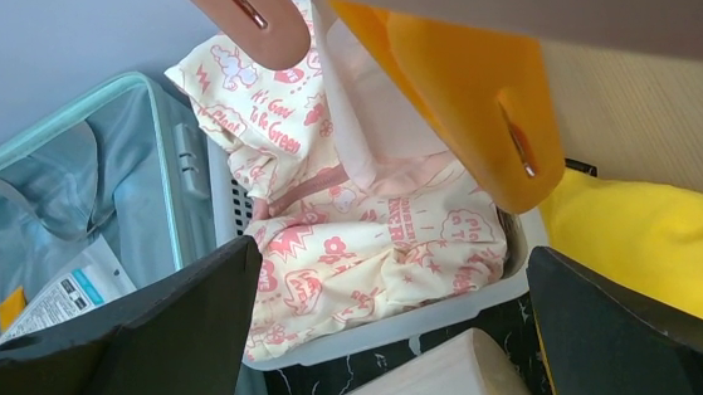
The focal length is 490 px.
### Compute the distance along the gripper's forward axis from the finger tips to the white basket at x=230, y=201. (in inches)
8.1

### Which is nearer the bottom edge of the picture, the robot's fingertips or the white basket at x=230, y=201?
the robot's fingertips

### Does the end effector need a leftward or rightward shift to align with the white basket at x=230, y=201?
left

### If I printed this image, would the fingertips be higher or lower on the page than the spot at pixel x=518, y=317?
higher

